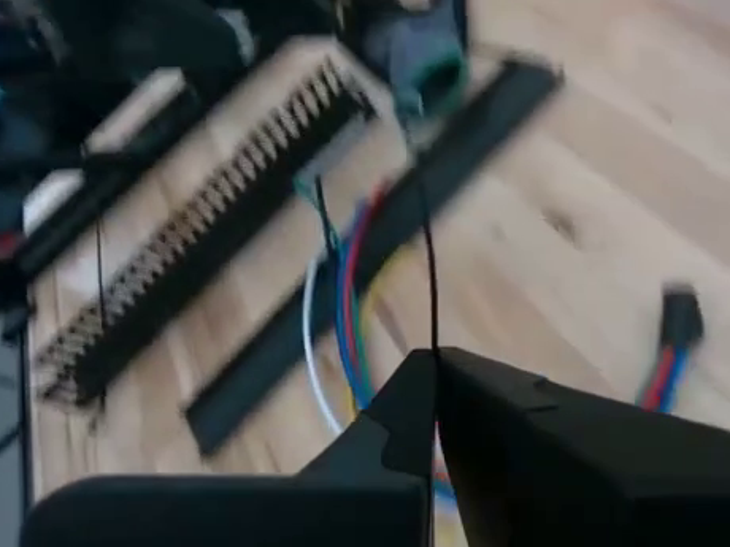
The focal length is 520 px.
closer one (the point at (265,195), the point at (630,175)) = the point at (630,175)
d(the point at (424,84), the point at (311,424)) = 27.7 cm
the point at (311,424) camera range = 36.0 cm
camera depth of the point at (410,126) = 43.5 cm
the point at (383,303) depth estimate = 37.3 cm
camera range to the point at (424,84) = 41.3 cm
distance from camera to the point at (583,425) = 5.8 cm
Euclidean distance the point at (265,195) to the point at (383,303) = 16.9 cm
